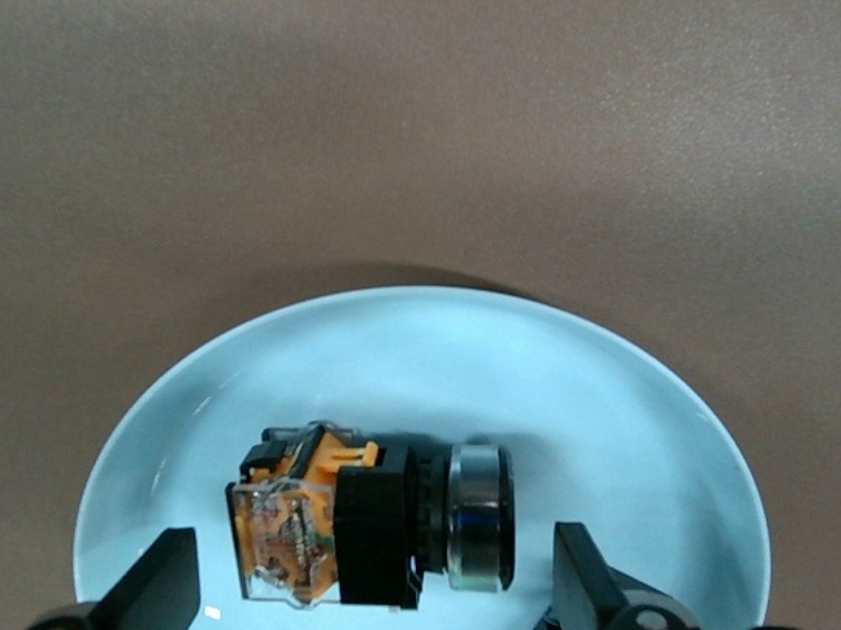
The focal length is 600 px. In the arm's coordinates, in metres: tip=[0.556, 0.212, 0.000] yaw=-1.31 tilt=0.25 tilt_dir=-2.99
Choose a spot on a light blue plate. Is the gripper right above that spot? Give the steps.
Light blue plate: at (618, 449)
Spot straight below the gripper: (379, 536)
Gap right in the image ~ 0.065 m
Gap up in the image ~ 0.022 m
Image right, in the arm's axes = (cos(yaw), sin(yaw)) = (cos(-1.31), sin(-1.31)) = (0.258, -0.966)
Image up, in the arm's axes = (-sin(yaw), cos(yaw)) = (0.966, 0.258)
Move = gap right * image right + gap up * image up = 0.065 * (0.258, -0.966) + 0.022 * (0.966, 0.258) = (0.038, -0.057) m
Target = tip + move = (0.556, 0.212) + (0.038, -0.057) = (0.594, 0.155) m
Length of the move = sqrt(0.038**2 + (-0.057)**2) = 0.069 m
Lined up (within 0.02 m)? 0.069 >= 0.02, so no
